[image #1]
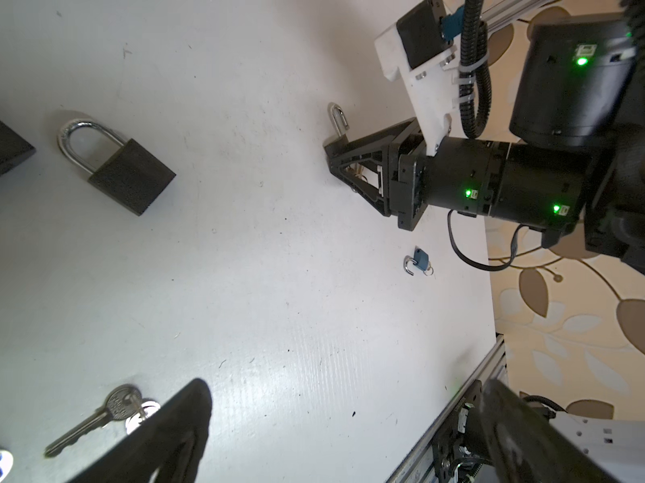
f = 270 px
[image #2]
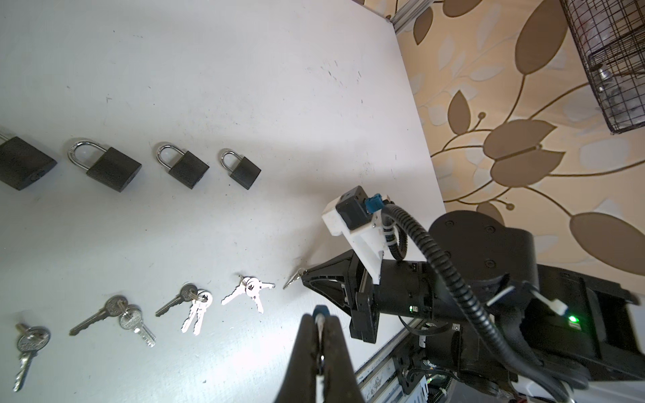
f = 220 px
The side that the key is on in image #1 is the left.
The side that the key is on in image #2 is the left.
